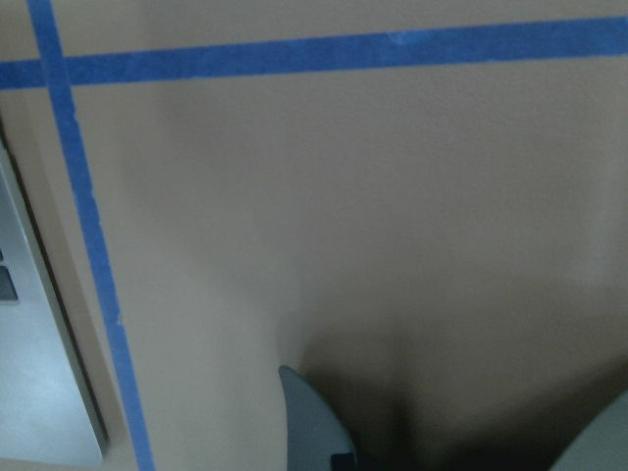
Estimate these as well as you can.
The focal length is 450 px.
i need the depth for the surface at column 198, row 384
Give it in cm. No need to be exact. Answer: The surface at column 198, row 384 sits about 20 centimeters away.
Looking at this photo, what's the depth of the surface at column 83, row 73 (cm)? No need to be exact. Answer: Maybe 16 centimeters.
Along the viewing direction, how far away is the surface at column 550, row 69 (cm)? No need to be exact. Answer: It's about 13 centimeters away.
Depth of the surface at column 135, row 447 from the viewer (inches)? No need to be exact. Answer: It's 9 inches away.
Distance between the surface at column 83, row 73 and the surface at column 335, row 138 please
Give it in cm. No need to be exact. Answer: Straight line: 9 centimeters.
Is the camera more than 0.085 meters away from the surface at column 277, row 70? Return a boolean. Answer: True
